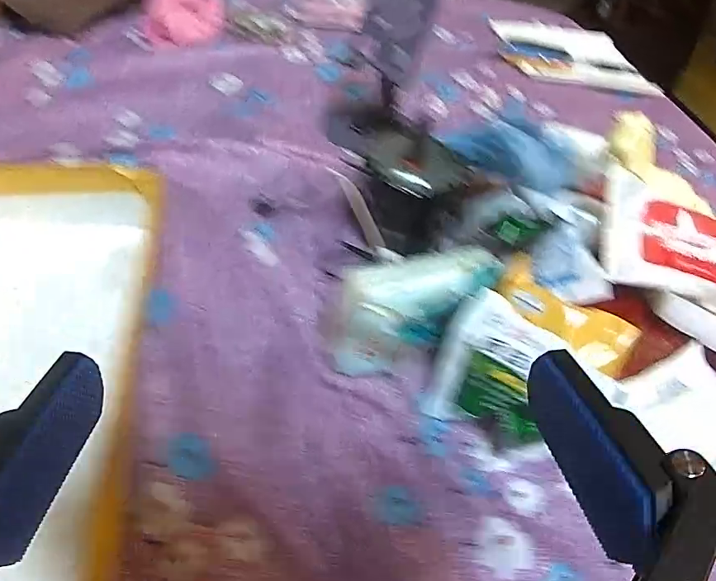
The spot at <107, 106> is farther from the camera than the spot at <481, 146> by 9.2 cm.
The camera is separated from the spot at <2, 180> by 24.6 cm.
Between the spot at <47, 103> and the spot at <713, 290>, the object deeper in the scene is the spot at <47, 103>.
